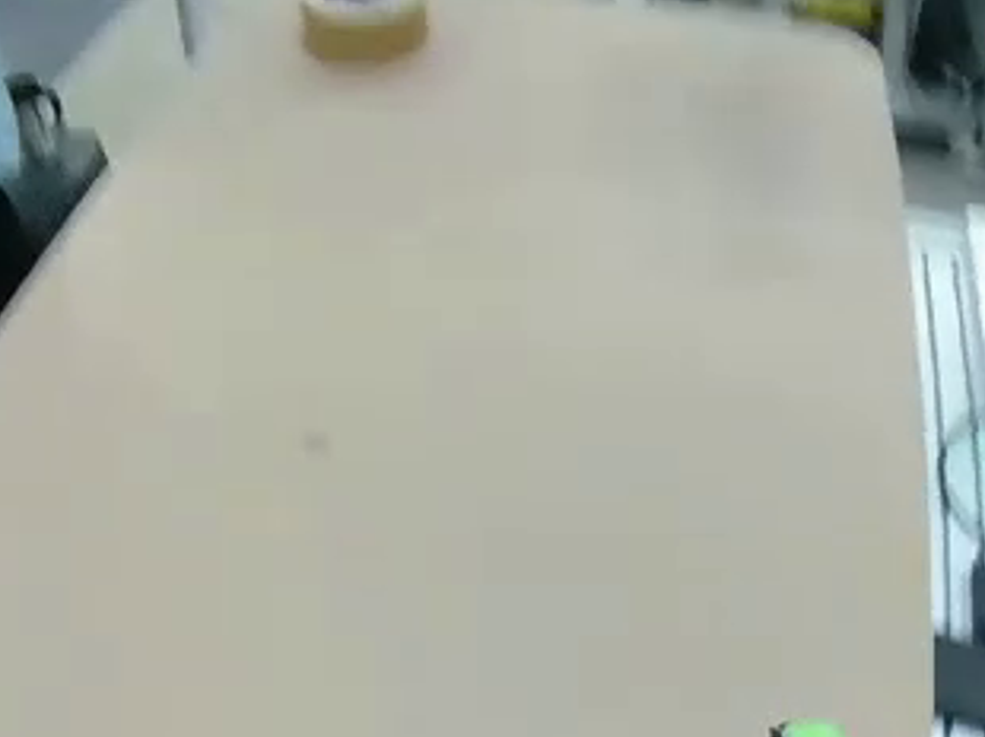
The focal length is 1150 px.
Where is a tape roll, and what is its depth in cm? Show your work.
Position in the image: (363, 20)
Opposite edges: (303, 20), (427, 20)
Size in pixels = 427 - 303 = 124 px
True size ≈ 10.3 cm
Depth = focal length × true size / size in pixels = 1150 × 10.3 / 124 = 95.5 cm
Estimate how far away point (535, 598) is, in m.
0.582
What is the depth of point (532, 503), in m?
0.620
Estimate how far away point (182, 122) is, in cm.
86.5
